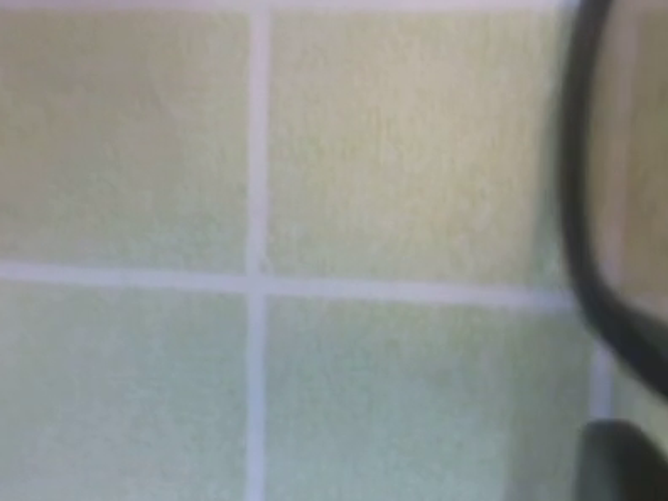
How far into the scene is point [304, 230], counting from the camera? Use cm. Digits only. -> 14.4
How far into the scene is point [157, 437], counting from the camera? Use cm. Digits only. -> 15.1
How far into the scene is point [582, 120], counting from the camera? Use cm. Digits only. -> 13.6
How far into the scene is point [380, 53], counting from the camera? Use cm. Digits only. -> 13.9
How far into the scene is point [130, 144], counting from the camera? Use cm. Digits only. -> 14.6
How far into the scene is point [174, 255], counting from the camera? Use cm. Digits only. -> 14.7
